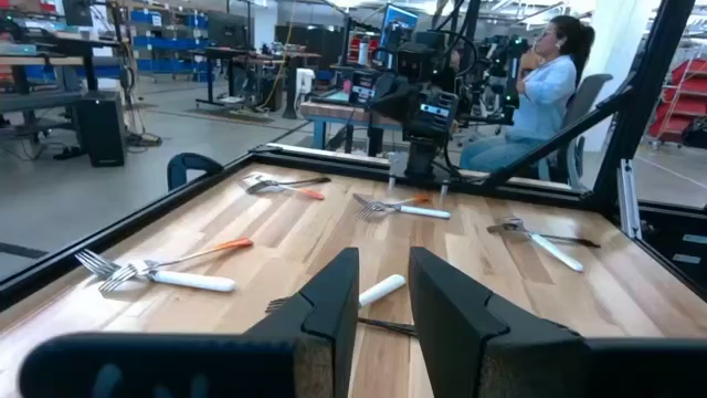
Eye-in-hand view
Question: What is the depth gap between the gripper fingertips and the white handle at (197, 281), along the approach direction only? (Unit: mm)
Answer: 227

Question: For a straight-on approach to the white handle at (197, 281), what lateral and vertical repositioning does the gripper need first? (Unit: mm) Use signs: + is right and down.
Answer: [-178, 151]

